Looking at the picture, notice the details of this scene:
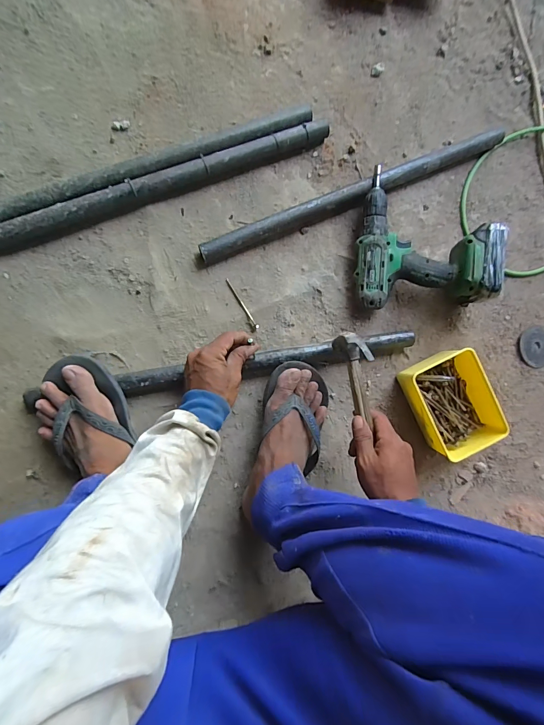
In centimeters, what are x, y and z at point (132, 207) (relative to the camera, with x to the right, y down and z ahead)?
(-22.0, -24.3, 55.2)

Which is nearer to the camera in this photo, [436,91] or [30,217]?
[30,217]

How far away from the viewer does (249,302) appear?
1.879ft

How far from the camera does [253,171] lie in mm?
593

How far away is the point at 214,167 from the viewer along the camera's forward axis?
55.7cm

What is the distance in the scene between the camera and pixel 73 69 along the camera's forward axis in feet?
1.820

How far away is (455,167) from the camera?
649mm

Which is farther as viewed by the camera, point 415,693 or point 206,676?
point 206,676

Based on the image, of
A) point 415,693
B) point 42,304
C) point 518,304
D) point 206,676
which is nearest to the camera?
point 415,693

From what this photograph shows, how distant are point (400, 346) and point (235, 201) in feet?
1.206

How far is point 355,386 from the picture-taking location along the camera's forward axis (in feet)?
1.611

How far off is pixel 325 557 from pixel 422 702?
4.68 inches

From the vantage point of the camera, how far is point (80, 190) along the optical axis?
51.9 centimetres

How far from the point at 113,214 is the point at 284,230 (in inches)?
10.64

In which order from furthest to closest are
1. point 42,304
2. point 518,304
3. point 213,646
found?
point 518,304, point 42,304, point 213,646

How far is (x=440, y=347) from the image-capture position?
619 mm

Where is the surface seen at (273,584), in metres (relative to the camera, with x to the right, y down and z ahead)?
(0.002, 0.343, 0.542)

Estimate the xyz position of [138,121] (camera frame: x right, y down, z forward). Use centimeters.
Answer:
(-21.5, -38.9, 56.7)

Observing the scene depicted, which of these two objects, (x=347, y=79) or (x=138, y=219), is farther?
(x=347, y=79)

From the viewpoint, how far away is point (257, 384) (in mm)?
576

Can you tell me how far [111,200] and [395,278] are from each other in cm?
45.7

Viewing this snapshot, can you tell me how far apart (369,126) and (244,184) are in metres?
0.257

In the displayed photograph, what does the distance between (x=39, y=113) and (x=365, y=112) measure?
0.537 metres
